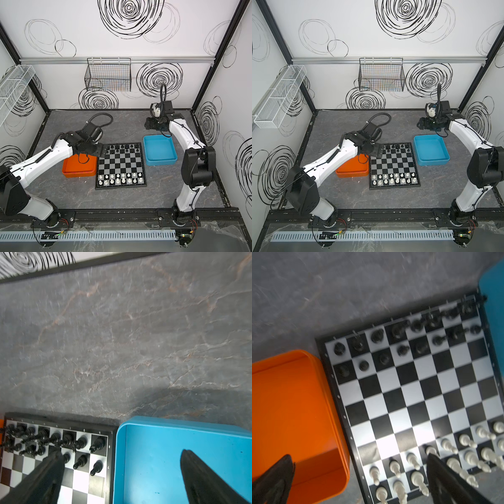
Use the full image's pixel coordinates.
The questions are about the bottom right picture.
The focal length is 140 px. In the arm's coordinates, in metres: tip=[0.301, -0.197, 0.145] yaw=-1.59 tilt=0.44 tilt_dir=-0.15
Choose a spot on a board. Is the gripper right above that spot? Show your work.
Board: pixel (417, 392)
Going straight down, the gripper lands at: (354, 412)
Gap right in the image ≈ 0.102 m
Gap up in the image ≈ 0.029 m
Image right, in the arm's axes = (cos(yaw), sin(yaw)) = (cos(-1.59), sin(-1.59)) = (-0.019, -1.000)
Image up, in the arm's axes = (-sin(yaw), cos(yaw)) = (1.000, -0.019)
Move = gap right · image right + gap up · image up = 0.102 · (-0.019, -1.000) + 0.029 · (1.000, -0.019) = (0.027, -0.103) m
Goal = tip + move = (0.301, -0.197) + (0.027, -0.103) = (0.328, -0.300) m
Distance to move = √(0.027² + (-0.103)²) = 0.106 m
Lined up (within 0.02 m)? 0.106 ≥ 0.02, so no
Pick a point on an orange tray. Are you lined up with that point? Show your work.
Orange tray: pixel (258, 404)
Going straight down, the gripper lands at: (354, 412)
Gap right in the image ≈ -0.151 m
Gap up in the image ≈ 0.012 m
Image right, in the arm's axes = (cos(yaw), sin(yaw)) = (cos(-1.59), sin(-1.59)) = (-0.019, -1.000)
Image up, in the arm's axes = (-sin(yaw), cos(yaw)) = (1.000, -0.019)
Move = gap right · image right + gap up · image up = -0.151 · (-0.019, -1.000) + 0.012 · (1.000, -0.019) = (0.015, 0.151) m
Goal = tip + move = (0.301, -0.197) + (0.015, 0.151) = (0.316, -0.046) m
Distance to move = √(0.015² + 0.151²) = 0.152 m
Lined up (within 0.02 m)? 0.152 ≥ 0.02, so no
